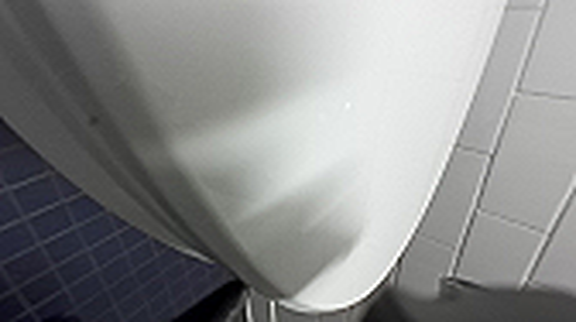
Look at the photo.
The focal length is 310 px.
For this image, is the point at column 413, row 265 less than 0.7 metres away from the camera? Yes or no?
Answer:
yes
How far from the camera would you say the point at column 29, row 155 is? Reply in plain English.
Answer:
About 0.421 metres from the camera.
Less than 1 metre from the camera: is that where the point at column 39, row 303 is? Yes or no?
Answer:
yes
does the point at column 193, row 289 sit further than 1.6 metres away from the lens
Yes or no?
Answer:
no
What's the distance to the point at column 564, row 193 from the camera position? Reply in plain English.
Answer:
The depth is 0.345 metres.
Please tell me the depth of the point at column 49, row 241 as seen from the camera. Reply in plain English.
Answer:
Looks like 0.472 metres.
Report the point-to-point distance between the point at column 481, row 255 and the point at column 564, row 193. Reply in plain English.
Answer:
About 0.134 metres.
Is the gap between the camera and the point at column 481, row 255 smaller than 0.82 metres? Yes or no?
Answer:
yes
